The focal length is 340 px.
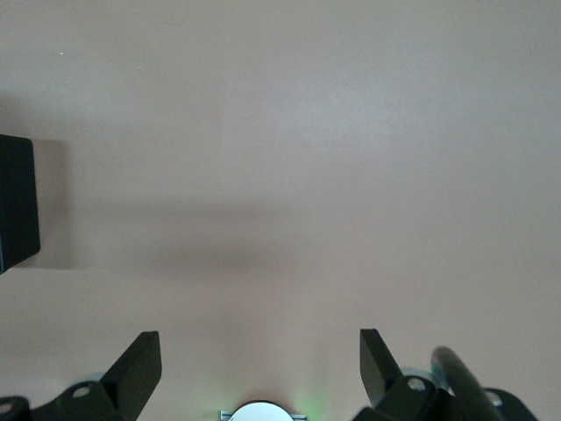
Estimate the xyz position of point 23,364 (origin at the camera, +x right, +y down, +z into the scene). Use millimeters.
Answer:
(-561, 330, 727)

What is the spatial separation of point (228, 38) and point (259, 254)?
1.315 feet

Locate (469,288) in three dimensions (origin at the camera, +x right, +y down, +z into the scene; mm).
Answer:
(371, 153, 669)

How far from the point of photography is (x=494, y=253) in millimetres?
654

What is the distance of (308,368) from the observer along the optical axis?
711 millimetres

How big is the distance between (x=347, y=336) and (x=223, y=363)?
0.27 meters

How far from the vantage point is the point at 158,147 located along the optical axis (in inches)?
24.96

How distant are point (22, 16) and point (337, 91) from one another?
0.57 metres

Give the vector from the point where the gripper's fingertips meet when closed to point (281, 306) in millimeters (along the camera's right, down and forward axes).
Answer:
(9, 132, 523)

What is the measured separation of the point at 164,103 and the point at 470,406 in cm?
64.1

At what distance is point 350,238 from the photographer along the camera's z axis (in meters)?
0.66

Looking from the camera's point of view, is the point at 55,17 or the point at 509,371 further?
the point at 509,371

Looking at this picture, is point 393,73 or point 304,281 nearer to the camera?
point 393,73

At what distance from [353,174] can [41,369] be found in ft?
2.56

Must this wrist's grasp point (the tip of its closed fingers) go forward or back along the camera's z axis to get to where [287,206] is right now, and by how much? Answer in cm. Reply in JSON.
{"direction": "forward", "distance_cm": 48.4}

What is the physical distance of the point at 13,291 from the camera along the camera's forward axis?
697mm

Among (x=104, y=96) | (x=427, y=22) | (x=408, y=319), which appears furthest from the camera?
(x=408, y=319)

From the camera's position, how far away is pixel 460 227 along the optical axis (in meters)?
0.65

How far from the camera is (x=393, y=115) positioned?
0.61 metres

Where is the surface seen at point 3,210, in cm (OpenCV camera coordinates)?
(-46.9, -0.3, 56.5)

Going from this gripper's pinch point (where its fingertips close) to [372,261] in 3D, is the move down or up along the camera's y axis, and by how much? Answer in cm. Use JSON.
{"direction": "down", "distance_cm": 3.8}

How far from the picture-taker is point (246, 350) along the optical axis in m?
0.71

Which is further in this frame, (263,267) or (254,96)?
(263,267)

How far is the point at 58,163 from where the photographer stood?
64.4 centimetres

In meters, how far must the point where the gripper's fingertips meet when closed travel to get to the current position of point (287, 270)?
0.51

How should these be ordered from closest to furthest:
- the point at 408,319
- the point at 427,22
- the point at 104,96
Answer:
the point at 427,22, the point at 104,96, the point at 408,319

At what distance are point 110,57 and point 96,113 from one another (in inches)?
4.07
